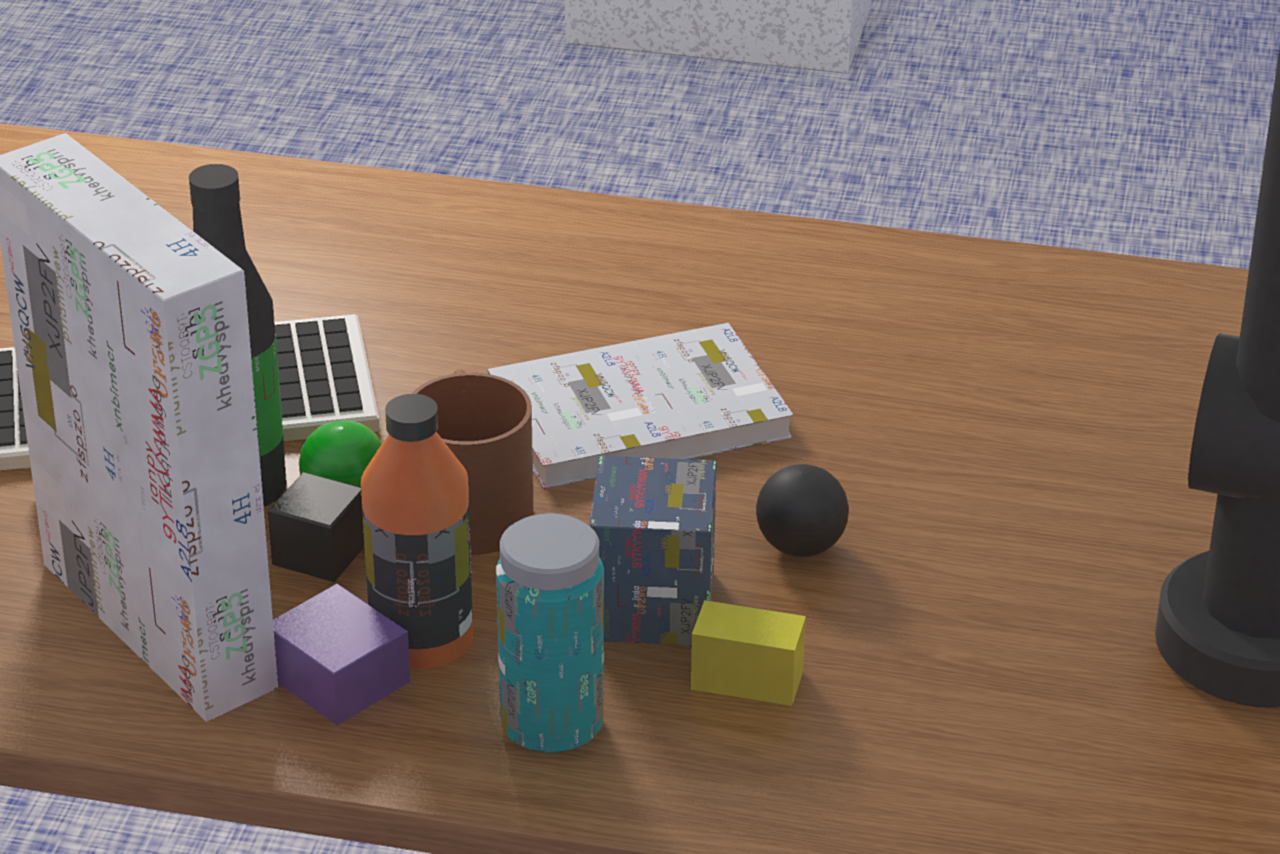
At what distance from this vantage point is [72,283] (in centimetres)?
164.5

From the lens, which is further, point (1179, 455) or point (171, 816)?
point (171, 816)

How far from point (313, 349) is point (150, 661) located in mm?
332

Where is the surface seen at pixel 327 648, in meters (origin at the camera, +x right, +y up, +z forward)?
(-0.182, -0.129, 1.715)

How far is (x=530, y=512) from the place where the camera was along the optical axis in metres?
1.872

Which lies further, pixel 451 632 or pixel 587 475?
pixel 587 475

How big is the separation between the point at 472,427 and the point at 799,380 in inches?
9.98

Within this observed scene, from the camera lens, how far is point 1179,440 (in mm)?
1964

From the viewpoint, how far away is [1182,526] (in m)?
1.885

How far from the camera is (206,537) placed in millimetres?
1653

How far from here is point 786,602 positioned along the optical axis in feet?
5.964

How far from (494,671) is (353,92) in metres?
2.562

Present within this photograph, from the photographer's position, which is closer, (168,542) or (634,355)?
(168,542)

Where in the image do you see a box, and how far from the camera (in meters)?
[340,654], 1.711 meters

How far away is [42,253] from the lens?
166.4 centimetres

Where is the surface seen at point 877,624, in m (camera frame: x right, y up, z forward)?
(0.145, -0.121, 1.801)

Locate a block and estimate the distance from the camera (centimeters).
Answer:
(747, 652), 172.3 centimeters

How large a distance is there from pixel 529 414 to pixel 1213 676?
0.446m

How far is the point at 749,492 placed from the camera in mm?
1912
